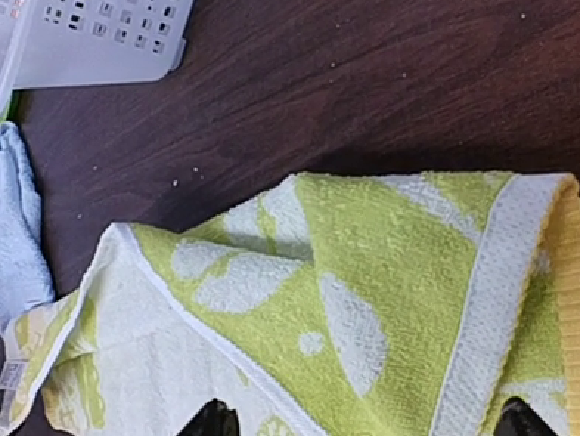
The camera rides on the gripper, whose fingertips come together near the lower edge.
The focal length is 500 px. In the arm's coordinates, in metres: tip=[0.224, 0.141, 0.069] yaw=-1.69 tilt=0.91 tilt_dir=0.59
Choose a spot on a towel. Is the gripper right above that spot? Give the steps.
Towel: pixel (366, 317)
Where the gripper would land: (475, 381)
Gap right in the image ≈ -0.030 m
Gap up in the image ≈ 0.020 m
Image right, in the arm's axes = (cos(yaw), sin(yaw)) = (cos(-1.69), sin(-1.69)) = (-0.119, -0.993)
Image up, in the arm's axes = (-sin(yaw), cos(yaw)) = (0.993, -0.119)
Move = gap right × image right + gap up × image up = -0.030 × (-0.119, -0.993) + 0.020 × (0.993, -0.119) = (0.023, 0.027) m
New position = tip + move = (0.224, 0.141) + (0.023, 0.027) = (0.247, 0.168) m
Distance to move = √(0.023² + 0.027²) = 0.035 m
Lined up (within 0.02 m)? 0.035 ≥ 0.02, so no
